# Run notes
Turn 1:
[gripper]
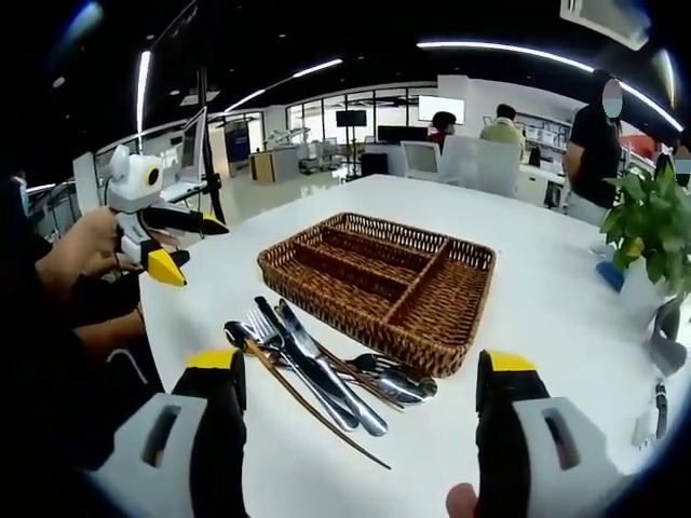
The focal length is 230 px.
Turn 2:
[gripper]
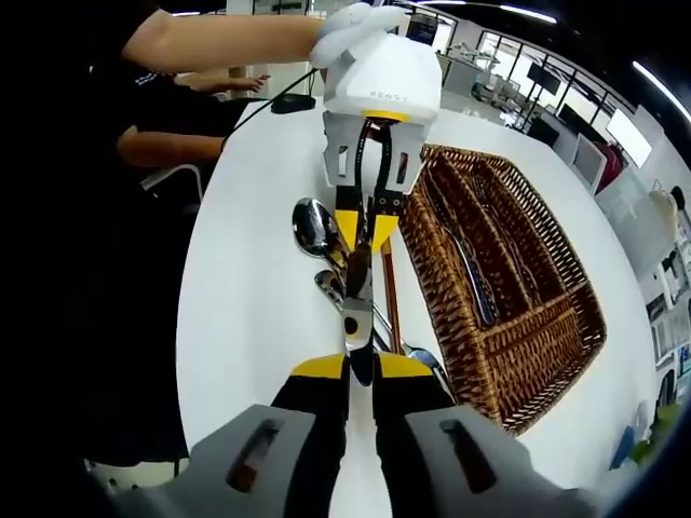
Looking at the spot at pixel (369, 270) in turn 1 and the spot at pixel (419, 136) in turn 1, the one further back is the spot at pixel (419, 136) in turn 1.
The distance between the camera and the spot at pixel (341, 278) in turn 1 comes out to 37.8 cm.
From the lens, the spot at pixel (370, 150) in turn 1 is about 420.4 cm away.
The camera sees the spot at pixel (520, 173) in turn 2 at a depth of 30.9 cm.
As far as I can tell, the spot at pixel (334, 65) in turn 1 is 360.2 cm from the camera.
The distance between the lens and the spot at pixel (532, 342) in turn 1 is 24.3 cm.
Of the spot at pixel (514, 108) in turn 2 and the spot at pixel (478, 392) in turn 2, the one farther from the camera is the spot at pixel (514, 108) in turn 2.
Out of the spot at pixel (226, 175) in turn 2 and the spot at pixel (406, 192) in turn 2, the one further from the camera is the spot at pixel (226, 175) in turn 2.
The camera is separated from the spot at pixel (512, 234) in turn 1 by 53.8 cm.
